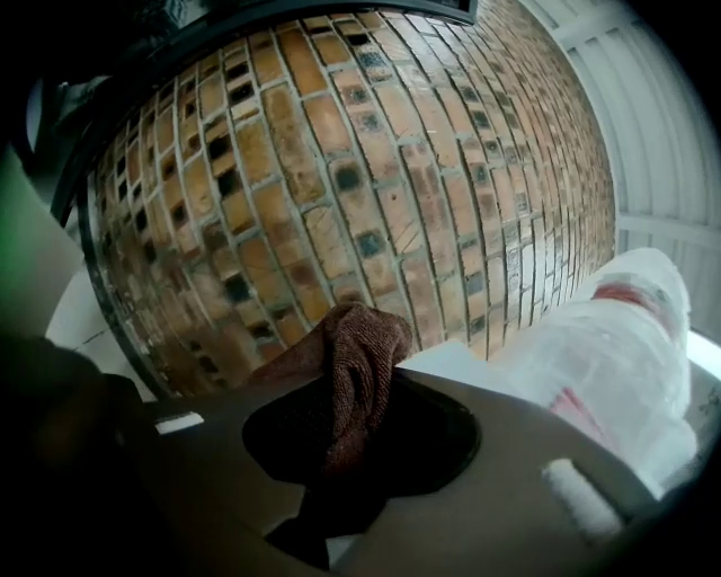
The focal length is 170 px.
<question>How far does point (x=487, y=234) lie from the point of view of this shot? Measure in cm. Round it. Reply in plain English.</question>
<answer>The distance between the lens and point (x=487, y=234) is 28cm.</answer>
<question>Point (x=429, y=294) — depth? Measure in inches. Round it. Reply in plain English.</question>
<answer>Seen from the camera, point (x=429, y=294) lies at a depth of 12in.</answer>
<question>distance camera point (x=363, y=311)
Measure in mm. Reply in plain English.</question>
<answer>The camera sees point (x=363, y=311) at a depth of 103mm.</answer>
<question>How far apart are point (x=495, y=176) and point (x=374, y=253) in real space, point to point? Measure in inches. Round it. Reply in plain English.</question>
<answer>Between point (x=495, y=176) and point (x=374, y=253), the distance is 12in.</answer>
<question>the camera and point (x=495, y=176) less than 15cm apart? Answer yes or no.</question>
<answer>no</answer>
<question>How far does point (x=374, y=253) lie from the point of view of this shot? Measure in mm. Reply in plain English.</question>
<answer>From the lens, point (x=374, y=253) is about 267mm away.</answer>
